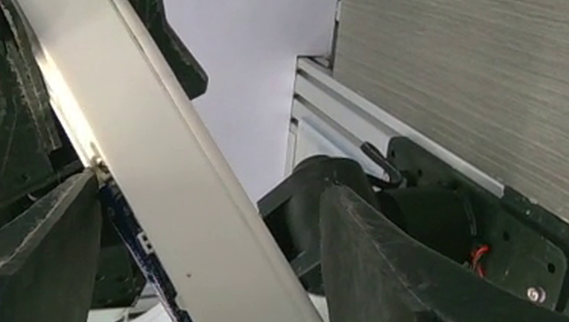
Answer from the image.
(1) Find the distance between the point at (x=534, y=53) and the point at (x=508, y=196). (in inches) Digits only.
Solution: 3.8
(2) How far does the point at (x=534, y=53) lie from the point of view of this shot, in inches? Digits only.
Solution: 16.7
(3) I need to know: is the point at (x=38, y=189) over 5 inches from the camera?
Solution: yes
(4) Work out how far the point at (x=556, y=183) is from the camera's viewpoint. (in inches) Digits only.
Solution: 16.5
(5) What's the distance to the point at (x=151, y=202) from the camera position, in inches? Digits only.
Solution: 4.7
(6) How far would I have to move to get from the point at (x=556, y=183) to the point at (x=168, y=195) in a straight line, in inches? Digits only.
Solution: 13.9
